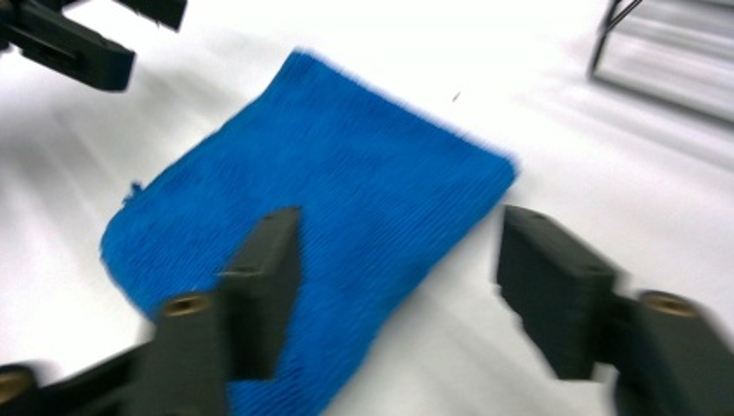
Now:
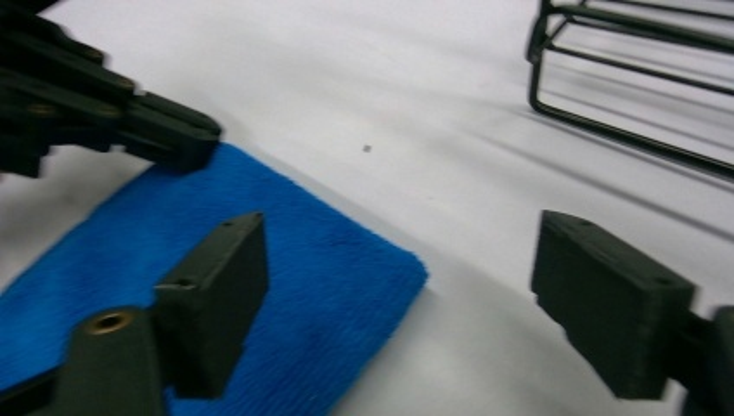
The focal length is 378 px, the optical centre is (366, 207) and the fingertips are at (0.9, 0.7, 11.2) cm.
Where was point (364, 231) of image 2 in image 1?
[458, 142]
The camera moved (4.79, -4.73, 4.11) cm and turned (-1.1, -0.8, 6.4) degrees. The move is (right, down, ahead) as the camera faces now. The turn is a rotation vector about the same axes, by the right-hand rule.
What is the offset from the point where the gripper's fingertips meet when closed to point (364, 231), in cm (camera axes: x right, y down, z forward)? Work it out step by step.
Match in image 1: (458, 142)
Lens distortion: small
Corrected for the turn = (458, 142) rotated by (1.1, 0.8, -6.4) degrees = (456, 124)
Shift in y = 124 - 231 = -107 px
Pixels from centre = 124 - 207 = -83 px
Depth = (focal length · move down - pixels from centre · move ahead) / shift = (378 · (-4.73) - (-83) · 4.11) / (-107) = (-1787.94 - (-341.13)) / (-107) = -1446.81 / (-107) = 13.5 cm
Right of the camera = (x - centre x) · depth / focal length = (364 - 366) · 13.5 / 378 = -0.1 cm
Down from the camera = (y - centre y) · depth / focal length = (231 - 207) · 13.5 / 378 = 0.9 cm
From the fingertips = (right, down, depth) - fingertips = (-0.1, 0.9, 13.5) - (0.9, 0.7, 11.2) = (-1.0, 0.2, 2.3) cm
If I closed now, would that point be between the fingertips? no
